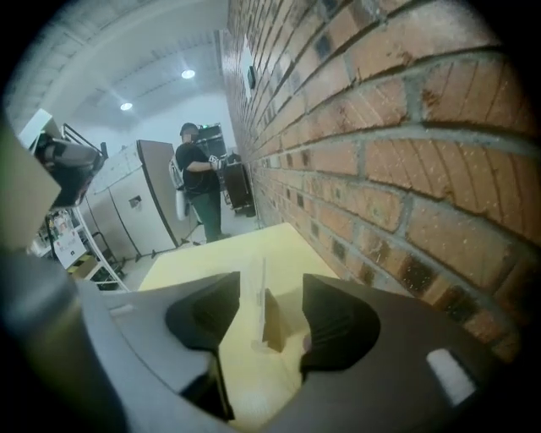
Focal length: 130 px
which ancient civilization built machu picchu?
the inca
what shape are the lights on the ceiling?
they look round.
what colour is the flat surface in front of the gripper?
it's a pale yellow.
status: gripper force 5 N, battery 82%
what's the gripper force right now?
the gripper force is 5 N.
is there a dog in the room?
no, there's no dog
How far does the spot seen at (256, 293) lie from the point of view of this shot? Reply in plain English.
Depth: 0.9 ft.
